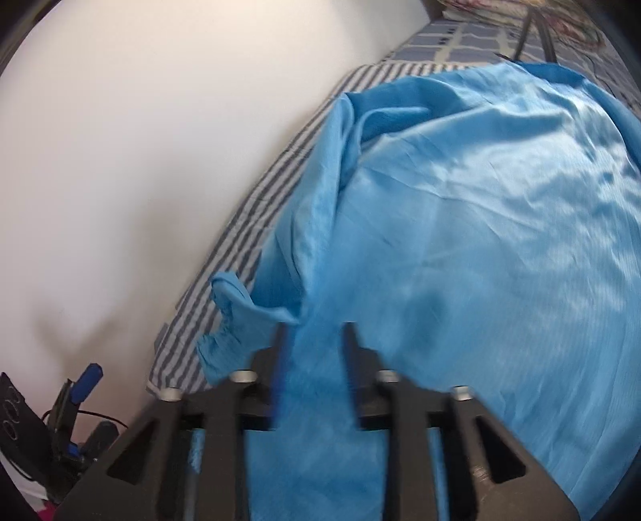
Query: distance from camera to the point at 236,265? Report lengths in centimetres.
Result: Relative to the camera, the point at 236,265 sits at a depth of 30.5 cm.
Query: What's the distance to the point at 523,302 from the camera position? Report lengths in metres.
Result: In camera coordinates, the point at 523,302 has a depth of 0.139 m.
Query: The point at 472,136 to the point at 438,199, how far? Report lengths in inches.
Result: The actual distance between the point at 472,136 and the point at 438,199 is close to 3.9 in.
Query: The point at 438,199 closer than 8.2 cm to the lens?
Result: nope
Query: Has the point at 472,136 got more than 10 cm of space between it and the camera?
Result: yep
